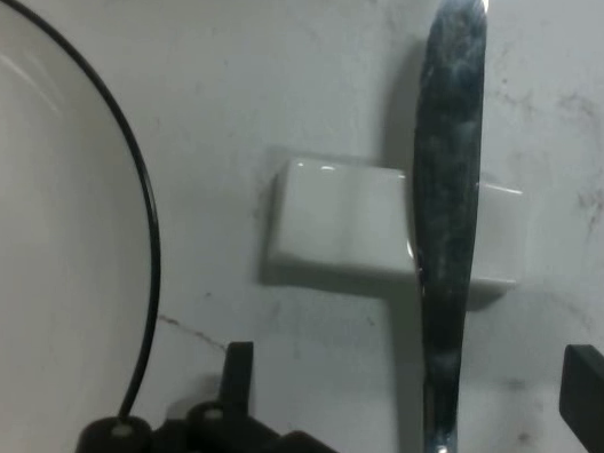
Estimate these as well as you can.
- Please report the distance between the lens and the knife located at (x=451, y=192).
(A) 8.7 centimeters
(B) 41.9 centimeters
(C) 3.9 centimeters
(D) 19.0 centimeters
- (D)
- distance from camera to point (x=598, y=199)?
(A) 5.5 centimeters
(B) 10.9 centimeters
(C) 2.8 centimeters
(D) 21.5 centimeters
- (D)
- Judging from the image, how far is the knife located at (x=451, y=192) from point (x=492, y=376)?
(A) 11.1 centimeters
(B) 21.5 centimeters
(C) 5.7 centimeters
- (C)
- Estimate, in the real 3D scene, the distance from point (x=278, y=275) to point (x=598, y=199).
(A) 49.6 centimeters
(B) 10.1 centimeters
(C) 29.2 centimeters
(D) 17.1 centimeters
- (B)
